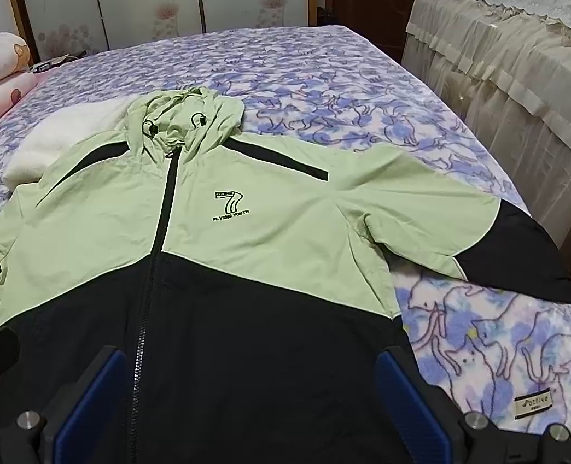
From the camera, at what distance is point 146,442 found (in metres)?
0.238

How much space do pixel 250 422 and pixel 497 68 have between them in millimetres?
1339

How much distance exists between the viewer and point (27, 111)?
871 millimetres

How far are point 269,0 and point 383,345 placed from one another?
87.65 inches

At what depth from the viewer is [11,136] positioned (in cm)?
73.6

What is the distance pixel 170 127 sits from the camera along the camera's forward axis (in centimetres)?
60.0

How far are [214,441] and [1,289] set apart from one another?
36.7 centimetres

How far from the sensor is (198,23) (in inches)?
74.36

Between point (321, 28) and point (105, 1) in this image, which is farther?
point (105, 1)

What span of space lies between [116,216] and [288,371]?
335 mm

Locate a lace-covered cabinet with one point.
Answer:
(540, 44)

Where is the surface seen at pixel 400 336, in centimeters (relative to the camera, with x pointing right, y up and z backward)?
(11.9, -10.5, -31.8)

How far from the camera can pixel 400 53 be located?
2648 millimetres

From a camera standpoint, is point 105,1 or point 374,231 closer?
point 374,231

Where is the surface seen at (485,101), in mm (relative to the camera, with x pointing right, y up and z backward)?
(787, 515, -1070)

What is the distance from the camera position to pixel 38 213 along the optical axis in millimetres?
420

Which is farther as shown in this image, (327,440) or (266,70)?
(266,70)

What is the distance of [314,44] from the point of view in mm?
1128
